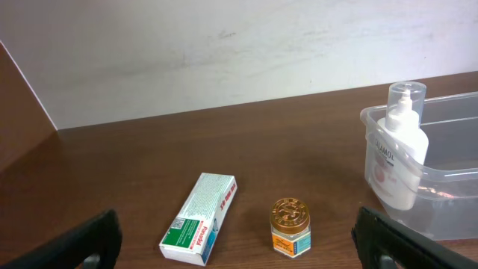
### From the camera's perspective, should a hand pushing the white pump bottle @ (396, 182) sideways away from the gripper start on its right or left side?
left

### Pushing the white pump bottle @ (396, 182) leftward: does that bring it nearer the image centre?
yes

